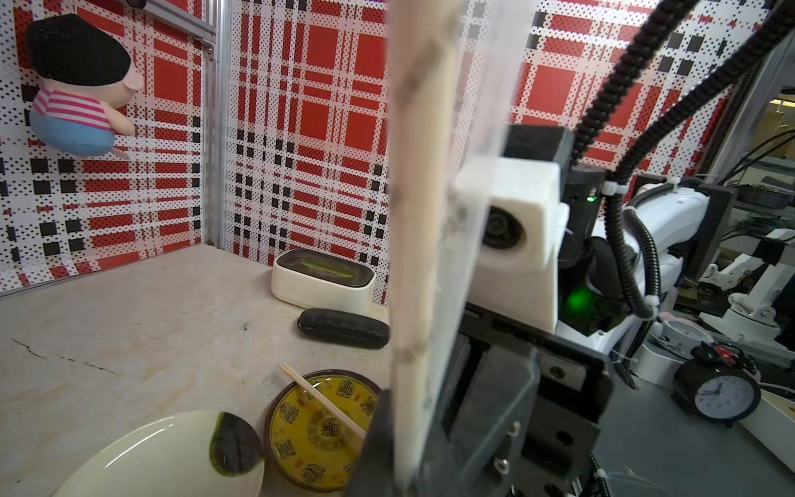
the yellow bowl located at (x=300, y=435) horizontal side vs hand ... left
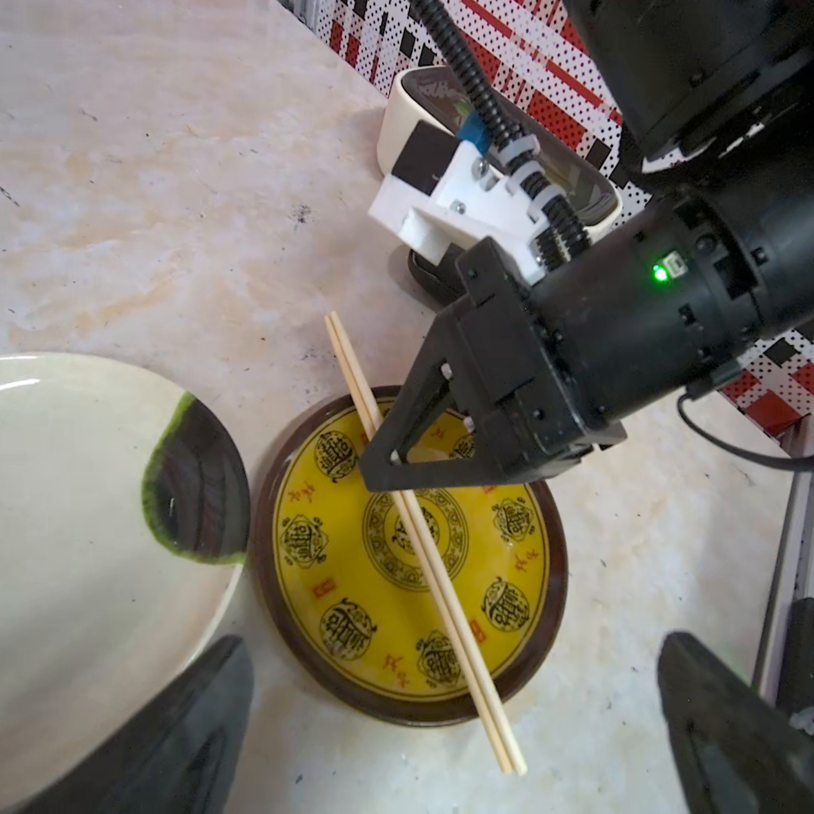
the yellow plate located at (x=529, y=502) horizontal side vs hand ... right
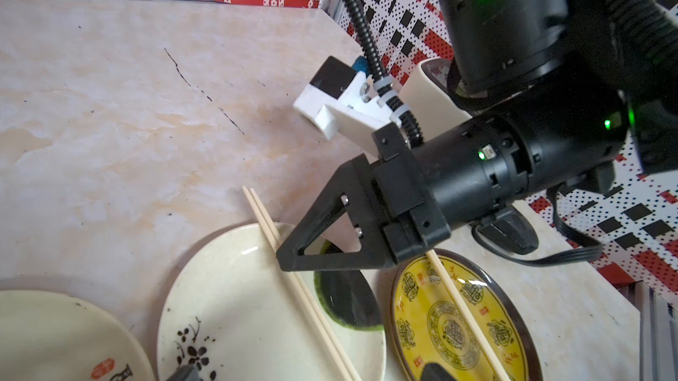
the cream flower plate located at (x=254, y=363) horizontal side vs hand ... left
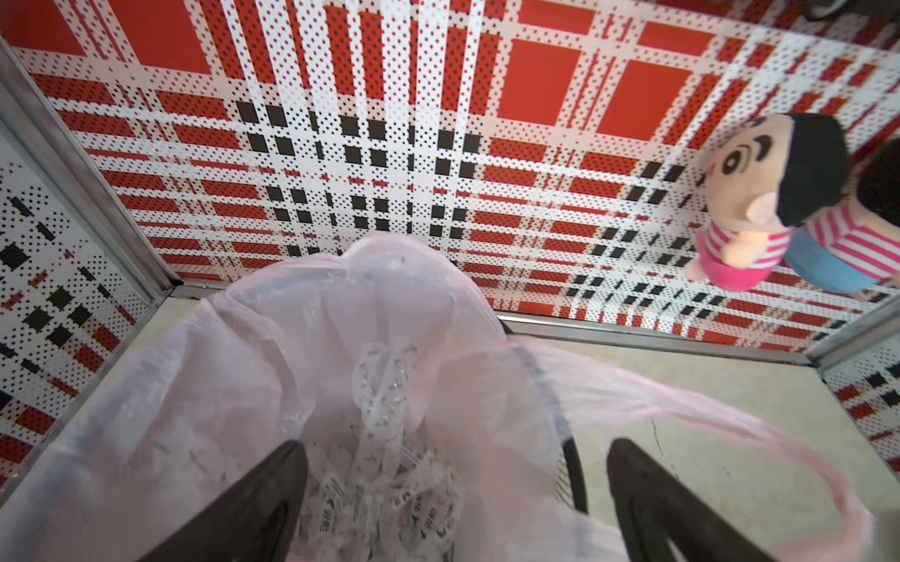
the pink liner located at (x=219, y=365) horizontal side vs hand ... left
